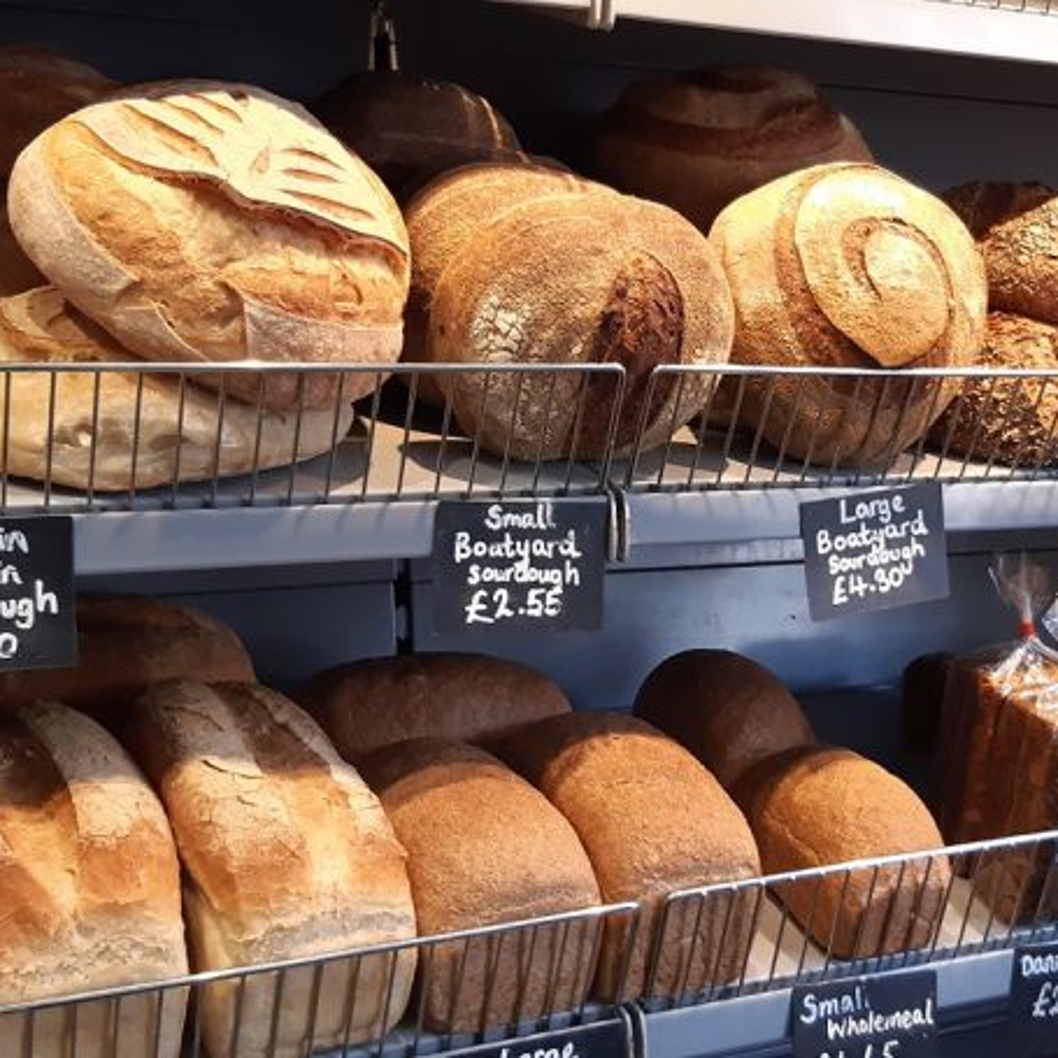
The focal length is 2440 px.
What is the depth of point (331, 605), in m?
1.48
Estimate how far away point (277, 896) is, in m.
1.14
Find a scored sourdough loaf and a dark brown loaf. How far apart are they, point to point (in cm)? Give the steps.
Scored sourdough loaf: pixel (103, 408), depth: about 112.4 cm
Dark brown loaf: pixel (487, 884), depth: about 120.8 cm
Offset in the image plane: about 28.8 cm
Depth offset = 120.8 - 112.4 = 8.4 cm
Distance = sqrt(offset in the image plane^2 + depth offset^2) = sqrt(28.8^2 + 8.4^2) = 30.0 cm
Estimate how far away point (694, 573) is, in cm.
160.8
